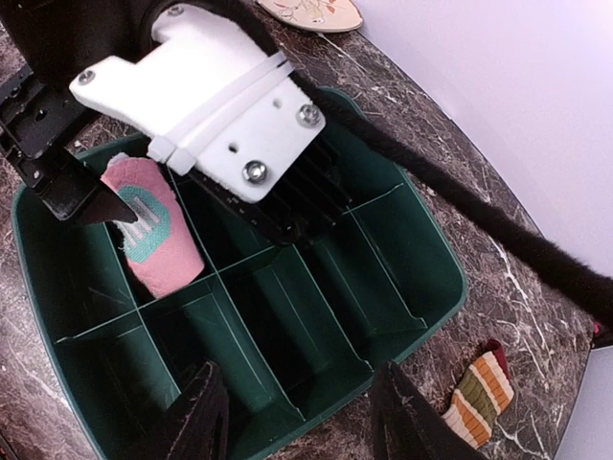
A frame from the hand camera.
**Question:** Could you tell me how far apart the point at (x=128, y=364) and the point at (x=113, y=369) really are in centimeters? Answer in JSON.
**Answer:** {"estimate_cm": 1.4}

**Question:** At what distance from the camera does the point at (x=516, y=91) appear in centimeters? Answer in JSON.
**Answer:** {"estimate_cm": 40.8}

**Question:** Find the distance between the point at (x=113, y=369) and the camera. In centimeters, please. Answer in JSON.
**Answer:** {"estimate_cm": 22.0}

